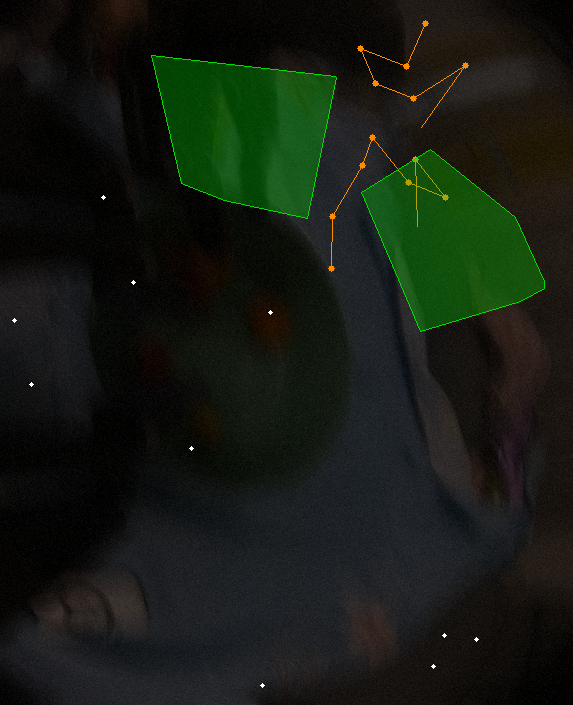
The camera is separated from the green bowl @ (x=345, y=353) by 231 mm.
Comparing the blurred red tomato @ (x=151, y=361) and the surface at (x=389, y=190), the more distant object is the surface at (x=389, y=190).
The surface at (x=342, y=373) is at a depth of 227 mm.
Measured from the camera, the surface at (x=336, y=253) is 415 mm away.
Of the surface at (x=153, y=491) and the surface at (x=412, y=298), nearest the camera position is the surface at (x=153, y=491).
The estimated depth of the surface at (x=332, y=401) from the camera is 216 mm.
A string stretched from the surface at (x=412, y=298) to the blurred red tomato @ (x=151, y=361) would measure 491 mm.
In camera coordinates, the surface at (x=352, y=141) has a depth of 476 mm.
